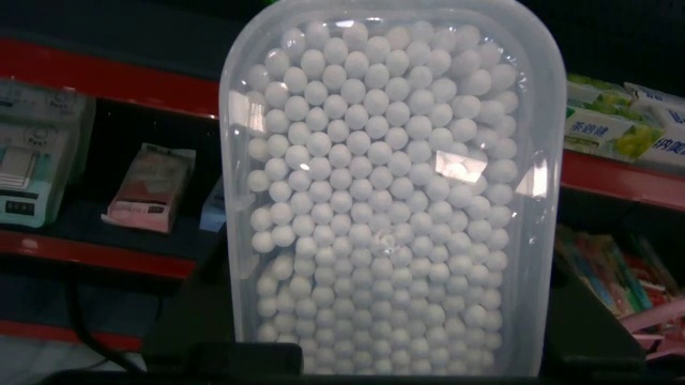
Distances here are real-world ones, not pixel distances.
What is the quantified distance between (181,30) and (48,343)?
0.922 meters

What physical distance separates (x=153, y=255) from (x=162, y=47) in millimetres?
426

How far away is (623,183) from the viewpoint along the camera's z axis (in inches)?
15.99

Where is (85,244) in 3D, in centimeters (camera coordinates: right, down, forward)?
(-46.5, 9.3, 64.2)

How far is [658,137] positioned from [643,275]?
0.624 metres

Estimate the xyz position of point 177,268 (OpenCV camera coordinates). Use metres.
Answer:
(-0.303, 0.141, 0.656)

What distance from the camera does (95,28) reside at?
0.363 metres

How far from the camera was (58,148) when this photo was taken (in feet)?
2.179

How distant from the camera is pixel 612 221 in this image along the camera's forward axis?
88.8 cm

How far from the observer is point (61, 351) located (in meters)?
0.878

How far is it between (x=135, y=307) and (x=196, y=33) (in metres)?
0.803

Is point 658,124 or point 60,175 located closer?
point 658,124

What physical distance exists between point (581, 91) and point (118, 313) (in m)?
1.074

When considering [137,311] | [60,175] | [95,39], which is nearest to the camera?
[95,39]

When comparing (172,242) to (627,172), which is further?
(172,242)

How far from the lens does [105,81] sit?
13.75 inches

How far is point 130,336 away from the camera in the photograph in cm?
88.3

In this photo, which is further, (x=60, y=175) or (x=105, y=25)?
(x=60, y=175)

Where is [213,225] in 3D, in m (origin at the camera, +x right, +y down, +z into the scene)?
(-0.246, 0.062, 0.686)

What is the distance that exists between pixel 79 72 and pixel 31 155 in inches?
17.28

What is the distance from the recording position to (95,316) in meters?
0.895

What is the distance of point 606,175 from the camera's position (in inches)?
15.85

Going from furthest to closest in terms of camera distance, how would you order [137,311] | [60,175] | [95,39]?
1. [137,311]
2. [60,175]
3. [95,39]
